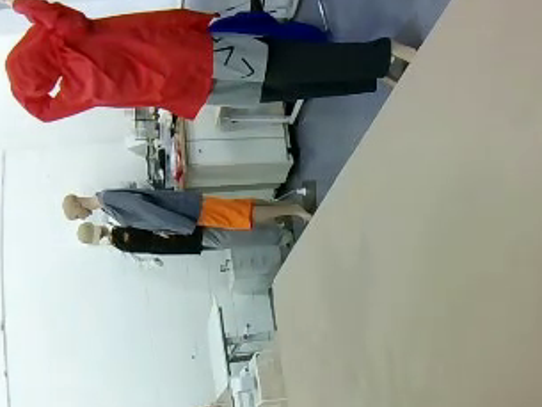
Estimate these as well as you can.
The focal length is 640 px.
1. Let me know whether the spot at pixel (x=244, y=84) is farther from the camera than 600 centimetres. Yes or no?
no
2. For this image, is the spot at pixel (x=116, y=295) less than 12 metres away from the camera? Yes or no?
yes
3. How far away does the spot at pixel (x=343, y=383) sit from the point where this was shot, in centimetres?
85.8 centimetres
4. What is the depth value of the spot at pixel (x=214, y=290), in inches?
225.7 inches
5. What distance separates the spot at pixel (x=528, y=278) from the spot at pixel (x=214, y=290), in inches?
212.9 inches
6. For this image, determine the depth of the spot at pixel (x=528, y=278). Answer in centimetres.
41.8 centimetres
